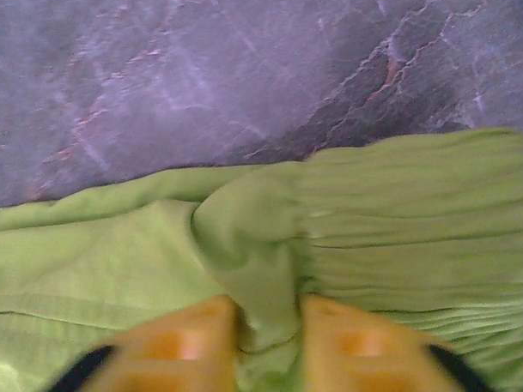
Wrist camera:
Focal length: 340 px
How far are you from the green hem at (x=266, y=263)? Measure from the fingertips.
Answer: 1.6 cm
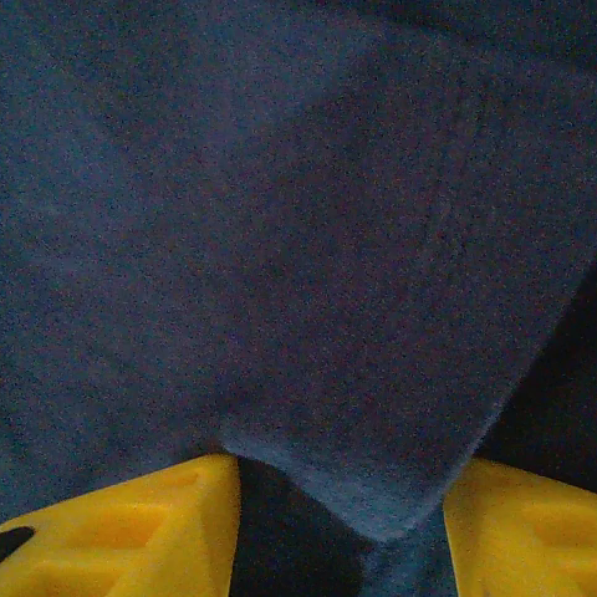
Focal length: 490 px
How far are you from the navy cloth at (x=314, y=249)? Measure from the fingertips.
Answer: 4.5 cm
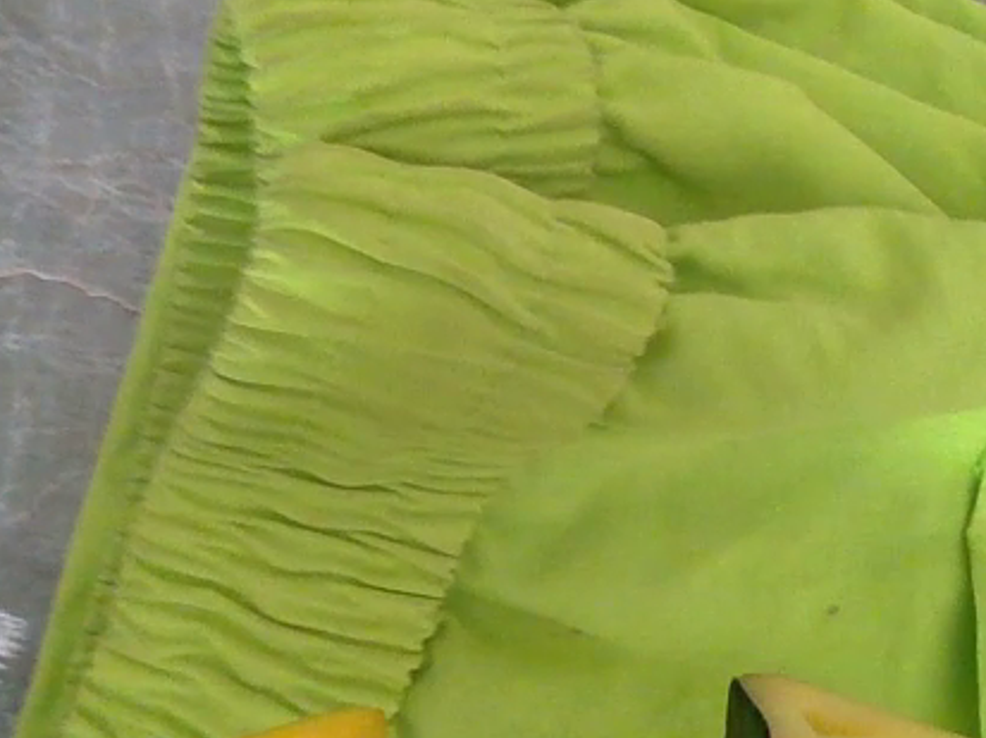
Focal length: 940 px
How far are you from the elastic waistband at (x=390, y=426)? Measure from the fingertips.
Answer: 6.1 cm
